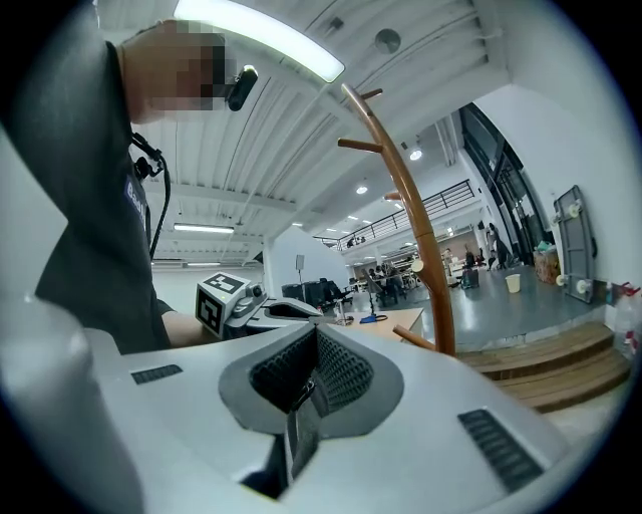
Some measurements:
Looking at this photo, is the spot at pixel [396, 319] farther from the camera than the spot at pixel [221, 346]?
yep
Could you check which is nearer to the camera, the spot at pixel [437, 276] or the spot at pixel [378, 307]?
the spot at pixel [437, 276]
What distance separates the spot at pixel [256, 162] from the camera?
about 1.80 m
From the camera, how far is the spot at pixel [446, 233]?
about 4.78 m
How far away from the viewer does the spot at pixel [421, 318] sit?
about 1.22 m
